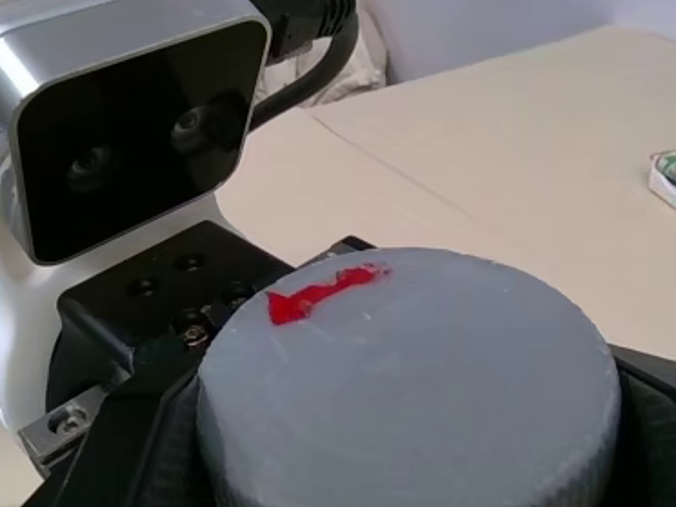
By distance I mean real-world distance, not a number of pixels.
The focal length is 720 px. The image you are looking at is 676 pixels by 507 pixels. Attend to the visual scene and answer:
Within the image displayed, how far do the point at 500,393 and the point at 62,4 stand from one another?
0.243 ft

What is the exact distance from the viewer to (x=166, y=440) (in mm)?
73

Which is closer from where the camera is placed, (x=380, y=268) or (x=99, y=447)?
(x=99, y=447)

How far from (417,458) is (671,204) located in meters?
0.44

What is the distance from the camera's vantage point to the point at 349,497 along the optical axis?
2.67 inches

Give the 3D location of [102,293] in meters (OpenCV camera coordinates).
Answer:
(-0.042, 0.007, 0.130)

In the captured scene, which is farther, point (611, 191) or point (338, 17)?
point (611, 191)

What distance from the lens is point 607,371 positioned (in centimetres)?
7.9

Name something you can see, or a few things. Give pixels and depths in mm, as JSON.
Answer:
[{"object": "grey lid", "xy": [402, 389], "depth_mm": 78}]

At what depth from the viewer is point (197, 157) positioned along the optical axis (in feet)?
0.42

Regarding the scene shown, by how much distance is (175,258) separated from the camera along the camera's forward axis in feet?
0.45

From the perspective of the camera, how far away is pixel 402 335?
85 mm

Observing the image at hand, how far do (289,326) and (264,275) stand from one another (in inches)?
1.84

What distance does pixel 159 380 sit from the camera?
83mm

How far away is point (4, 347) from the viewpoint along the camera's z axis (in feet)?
0.44

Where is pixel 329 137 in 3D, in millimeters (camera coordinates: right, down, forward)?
(-7, -98, 622)

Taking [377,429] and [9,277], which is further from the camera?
[9,277]

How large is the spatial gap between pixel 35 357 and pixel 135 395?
66mm
